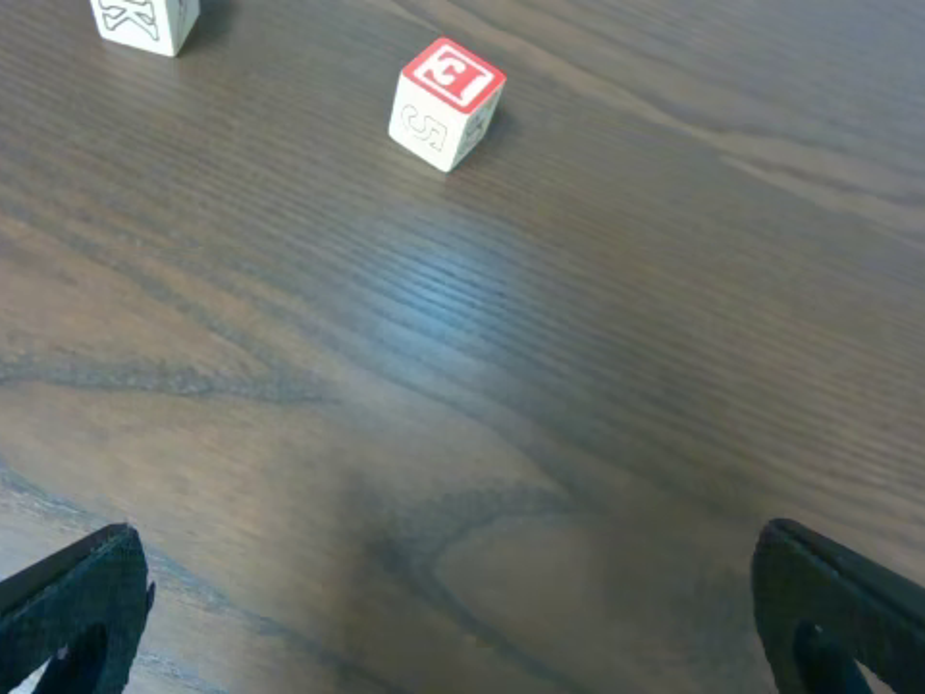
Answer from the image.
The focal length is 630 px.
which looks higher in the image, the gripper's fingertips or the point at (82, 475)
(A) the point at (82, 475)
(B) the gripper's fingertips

A

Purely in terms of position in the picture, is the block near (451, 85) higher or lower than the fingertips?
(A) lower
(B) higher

B

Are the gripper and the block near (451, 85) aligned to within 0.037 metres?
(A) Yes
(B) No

B

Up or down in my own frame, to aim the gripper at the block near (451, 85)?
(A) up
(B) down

A

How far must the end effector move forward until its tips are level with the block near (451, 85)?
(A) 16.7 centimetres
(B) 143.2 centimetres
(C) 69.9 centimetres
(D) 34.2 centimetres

A

